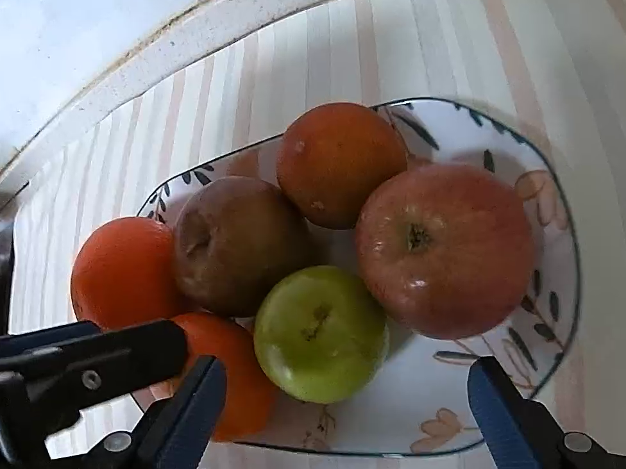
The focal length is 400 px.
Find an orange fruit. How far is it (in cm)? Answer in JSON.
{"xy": [339, 150], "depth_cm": 14.3}
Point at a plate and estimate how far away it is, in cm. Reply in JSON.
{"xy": [414, 411], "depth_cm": 15.8}
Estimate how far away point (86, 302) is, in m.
0.170
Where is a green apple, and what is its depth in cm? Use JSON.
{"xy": [321, 330], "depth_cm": 13.2}
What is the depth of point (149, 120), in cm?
31.3
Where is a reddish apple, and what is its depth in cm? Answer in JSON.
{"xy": [442, 234], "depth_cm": 11.3}
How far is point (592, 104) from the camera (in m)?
0.160
